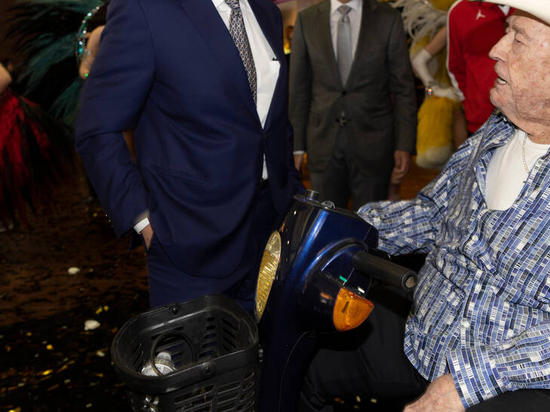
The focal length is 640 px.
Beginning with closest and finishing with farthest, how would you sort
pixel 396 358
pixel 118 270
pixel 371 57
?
pixel 396 358 < pixel 371 57 < pixel 118 270

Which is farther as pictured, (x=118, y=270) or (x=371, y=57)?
(x=118, y=270)

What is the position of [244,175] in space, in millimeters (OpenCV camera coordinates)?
(-85, -89, 1828)

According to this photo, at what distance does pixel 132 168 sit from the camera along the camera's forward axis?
181 cm

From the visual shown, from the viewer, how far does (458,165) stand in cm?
176

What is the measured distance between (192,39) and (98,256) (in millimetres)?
3449

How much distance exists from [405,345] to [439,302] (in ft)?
0.47

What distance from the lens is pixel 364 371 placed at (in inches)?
67.0

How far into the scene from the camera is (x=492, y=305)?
4.66ft

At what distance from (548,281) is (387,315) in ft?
1.61

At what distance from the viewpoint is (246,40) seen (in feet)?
6.20

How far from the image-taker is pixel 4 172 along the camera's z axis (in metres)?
5.15

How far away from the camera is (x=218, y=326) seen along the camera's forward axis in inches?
50.4

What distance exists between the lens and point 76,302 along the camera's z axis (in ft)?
13.4

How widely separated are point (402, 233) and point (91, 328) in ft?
8.04

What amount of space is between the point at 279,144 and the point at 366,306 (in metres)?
0.86

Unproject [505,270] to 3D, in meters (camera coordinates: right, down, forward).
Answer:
(0.52, 0.14, 1.40)

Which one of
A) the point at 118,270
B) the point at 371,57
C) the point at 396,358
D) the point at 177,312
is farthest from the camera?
the point at 118,270

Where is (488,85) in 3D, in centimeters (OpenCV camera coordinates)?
(97, -55, 279)

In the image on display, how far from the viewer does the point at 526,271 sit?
137 centimetres

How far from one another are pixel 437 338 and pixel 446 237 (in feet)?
0.94

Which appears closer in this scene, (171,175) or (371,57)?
(171,175)

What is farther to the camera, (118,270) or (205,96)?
(118,270)
